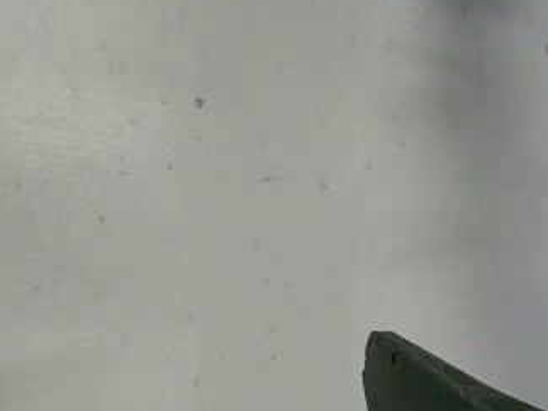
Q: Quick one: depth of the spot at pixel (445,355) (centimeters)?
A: The camera is 47.9 cm from the spot at pixel (445,355).
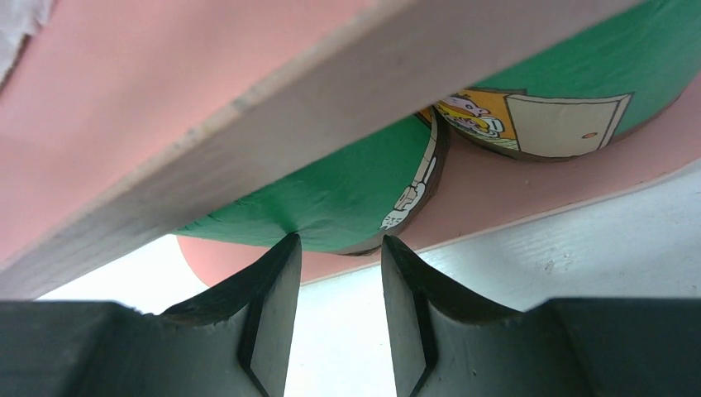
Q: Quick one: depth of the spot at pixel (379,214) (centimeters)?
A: The camera is 15.4 cm from the spot at pixel (379,214).
